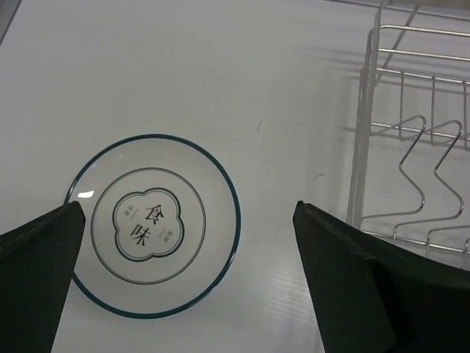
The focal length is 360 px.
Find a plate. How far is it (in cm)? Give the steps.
Pixel: (157, 198)
Endpoints: (144, 135), (165, 315)
Size in pixels = sqrt((165 - 144)^2 + (315 - 135)^2) = 181 px
True size ≈ 18.7 cm
Depth = focal length * true size / size in pixels = 360 * 18.7 / 181 = 37.2 cm
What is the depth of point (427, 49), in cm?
41.0
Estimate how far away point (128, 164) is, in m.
0.392
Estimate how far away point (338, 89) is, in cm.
40.4
